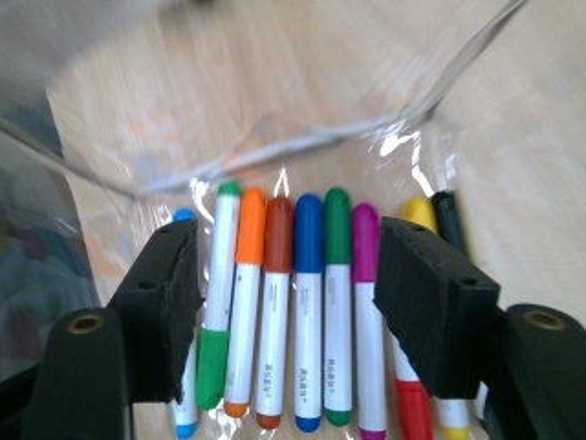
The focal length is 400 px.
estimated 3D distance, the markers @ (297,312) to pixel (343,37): 7.2 inches
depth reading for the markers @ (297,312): 9.1 inches
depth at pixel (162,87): 10.5 inches
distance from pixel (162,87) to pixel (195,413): 8.3 inches
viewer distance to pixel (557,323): 2.9 inches
